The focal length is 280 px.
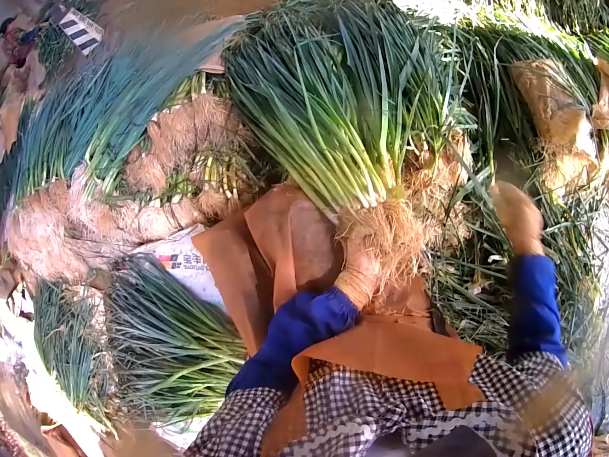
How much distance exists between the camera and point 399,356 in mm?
299

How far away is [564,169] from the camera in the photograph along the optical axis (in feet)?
2.01

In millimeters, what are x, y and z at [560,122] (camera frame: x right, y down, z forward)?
(779, -332, 555)

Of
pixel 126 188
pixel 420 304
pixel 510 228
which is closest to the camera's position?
pixel 510 228

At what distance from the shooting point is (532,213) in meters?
0.38

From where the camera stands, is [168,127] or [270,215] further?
[168,127]

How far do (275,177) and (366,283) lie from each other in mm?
365

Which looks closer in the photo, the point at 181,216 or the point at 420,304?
the point at 420,304

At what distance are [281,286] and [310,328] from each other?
11.0 cm

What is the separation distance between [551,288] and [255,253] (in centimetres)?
56.6

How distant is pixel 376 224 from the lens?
446 millimetres

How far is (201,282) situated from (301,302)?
511mm

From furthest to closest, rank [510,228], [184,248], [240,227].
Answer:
[184,248] → [240,227] → [510,228]

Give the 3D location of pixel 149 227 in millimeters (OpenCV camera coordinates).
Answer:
(-461, -1, 746)

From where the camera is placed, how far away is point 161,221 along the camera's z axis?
737 millimetres

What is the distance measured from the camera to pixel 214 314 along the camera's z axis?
2.629 ft

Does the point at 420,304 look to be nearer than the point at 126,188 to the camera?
Yes

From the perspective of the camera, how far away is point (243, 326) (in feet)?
1.79

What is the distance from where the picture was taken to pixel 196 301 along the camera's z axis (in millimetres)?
833

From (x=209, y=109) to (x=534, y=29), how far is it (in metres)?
1.31

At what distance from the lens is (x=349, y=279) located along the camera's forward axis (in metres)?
0.46

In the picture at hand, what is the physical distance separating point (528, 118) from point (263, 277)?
0.96m

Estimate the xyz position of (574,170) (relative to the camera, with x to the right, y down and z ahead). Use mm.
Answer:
(882, -190, 596)
